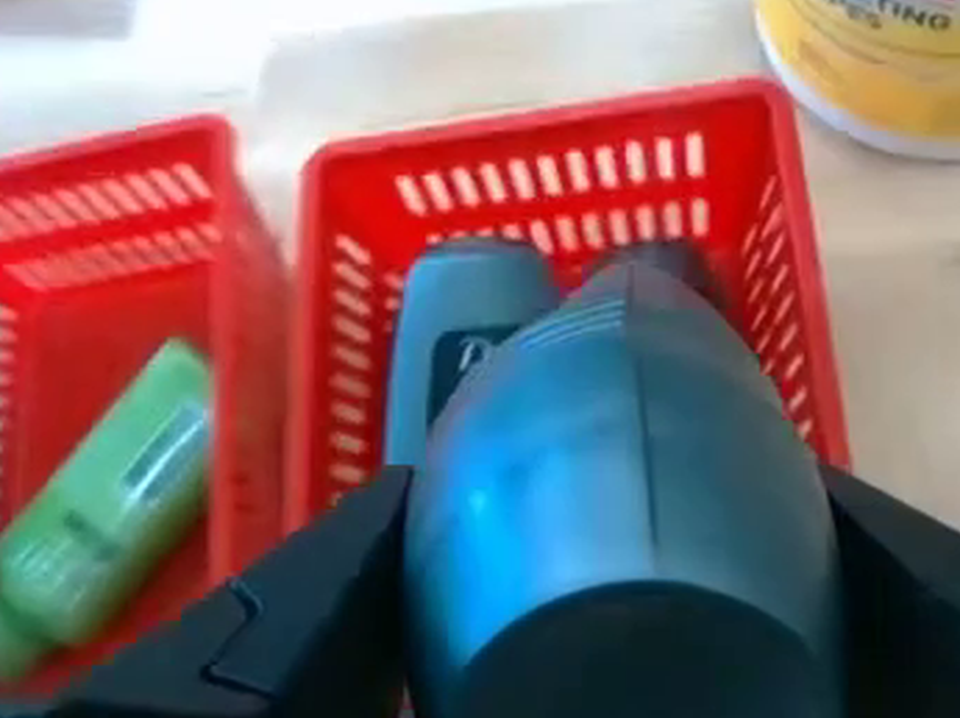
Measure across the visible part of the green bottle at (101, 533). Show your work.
Real size: about 3.6 cm
Endpoints: (46, 486), (150, 574)
Size in the image = sqrt((150 - 46)^2 + (574 - 486)^2) = 136 px
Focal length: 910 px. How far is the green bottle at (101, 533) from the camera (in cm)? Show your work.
Distance = focal length * real size / size in the image = 910 * 3.6 / 136 = 24.1 cm
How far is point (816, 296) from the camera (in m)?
0.18
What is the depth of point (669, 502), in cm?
7.3
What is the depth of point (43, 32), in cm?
32.8
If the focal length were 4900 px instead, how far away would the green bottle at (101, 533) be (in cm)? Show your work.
Distance = focal length * real size / size in the image = 4900 * 3.6 / 136 = 129.7 cm
